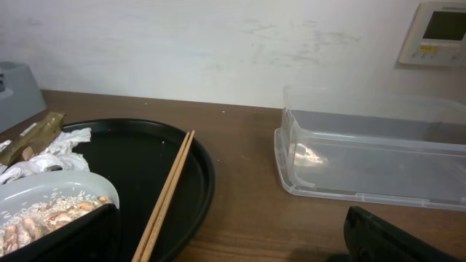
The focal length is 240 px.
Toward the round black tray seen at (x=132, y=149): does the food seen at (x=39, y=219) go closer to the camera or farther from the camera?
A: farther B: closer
A
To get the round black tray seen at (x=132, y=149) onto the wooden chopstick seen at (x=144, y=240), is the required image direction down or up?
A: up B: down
B
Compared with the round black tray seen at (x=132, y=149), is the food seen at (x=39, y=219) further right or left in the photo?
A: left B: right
A
